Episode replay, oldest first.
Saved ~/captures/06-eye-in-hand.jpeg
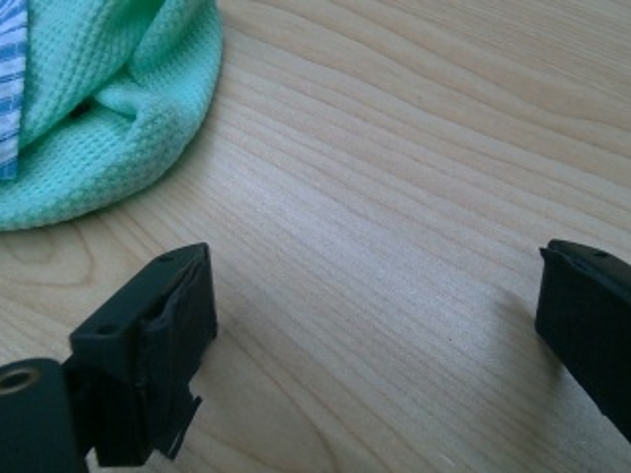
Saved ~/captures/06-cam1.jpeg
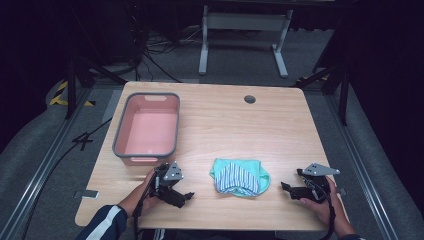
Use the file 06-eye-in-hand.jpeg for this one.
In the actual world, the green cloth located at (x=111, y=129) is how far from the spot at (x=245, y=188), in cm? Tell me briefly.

Straight line: 4.4 centimeters.

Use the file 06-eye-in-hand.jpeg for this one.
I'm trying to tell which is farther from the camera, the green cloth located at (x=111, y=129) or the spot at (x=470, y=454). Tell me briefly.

The green cloth located at (x=111, y=129), it's more distant.

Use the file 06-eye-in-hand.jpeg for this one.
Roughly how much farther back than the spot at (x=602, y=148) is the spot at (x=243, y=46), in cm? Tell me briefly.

I'd say 3.0 centimeters.

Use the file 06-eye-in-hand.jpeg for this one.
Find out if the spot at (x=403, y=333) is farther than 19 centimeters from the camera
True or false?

false

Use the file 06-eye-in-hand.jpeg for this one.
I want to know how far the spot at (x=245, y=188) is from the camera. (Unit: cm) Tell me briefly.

About 12.3 centimeters from the camera.

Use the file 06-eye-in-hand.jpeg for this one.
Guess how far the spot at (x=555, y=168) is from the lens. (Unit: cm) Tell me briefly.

Roughly 12.1 centimeters from the viewpoint.

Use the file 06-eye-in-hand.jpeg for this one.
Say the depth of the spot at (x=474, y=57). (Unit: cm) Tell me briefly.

14.6 centimeters from the camera.

